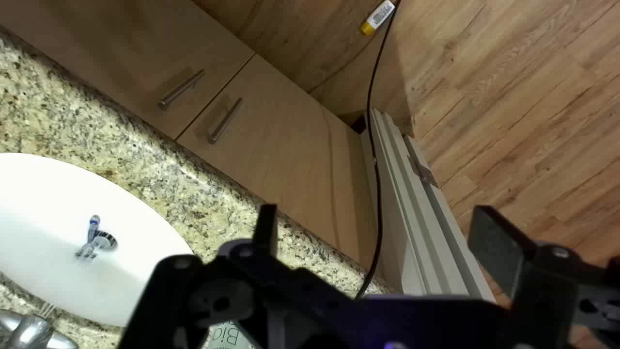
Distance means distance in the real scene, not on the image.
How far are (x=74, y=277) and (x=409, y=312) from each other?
74.0cm

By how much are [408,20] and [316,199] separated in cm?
71.9

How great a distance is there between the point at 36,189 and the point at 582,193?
164.4 centimetres

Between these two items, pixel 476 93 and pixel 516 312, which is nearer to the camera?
pixel 516 312

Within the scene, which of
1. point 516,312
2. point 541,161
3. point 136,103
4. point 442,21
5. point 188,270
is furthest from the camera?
point 541,161

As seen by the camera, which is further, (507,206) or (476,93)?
(507,206)

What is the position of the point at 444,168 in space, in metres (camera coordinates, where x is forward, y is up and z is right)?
(1.307, 0.029, 0.494)

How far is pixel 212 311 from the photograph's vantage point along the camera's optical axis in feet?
0.37

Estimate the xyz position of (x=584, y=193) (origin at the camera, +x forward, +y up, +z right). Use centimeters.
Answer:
(132.6, -6.5, 102.3)

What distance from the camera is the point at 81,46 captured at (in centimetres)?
48.3

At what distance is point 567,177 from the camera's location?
1296mm

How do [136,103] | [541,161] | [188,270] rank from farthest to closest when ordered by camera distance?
[541,161] → [136,103] → [188,270]

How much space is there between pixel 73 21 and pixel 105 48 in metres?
0.06

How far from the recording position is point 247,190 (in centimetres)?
51.5

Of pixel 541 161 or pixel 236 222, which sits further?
pixel 541 161

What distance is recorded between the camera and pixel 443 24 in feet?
3.48

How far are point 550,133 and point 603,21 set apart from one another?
35.5cm

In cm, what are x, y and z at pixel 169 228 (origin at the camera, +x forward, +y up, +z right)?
(53.7, -7.8, -21.2)

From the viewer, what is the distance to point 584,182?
4.285 ft

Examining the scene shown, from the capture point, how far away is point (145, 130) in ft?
1.54

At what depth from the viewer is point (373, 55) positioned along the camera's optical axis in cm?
110.2

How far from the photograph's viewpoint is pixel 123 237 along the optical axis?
0.67 m

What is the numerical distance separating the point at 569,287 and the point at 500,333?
3.3cm
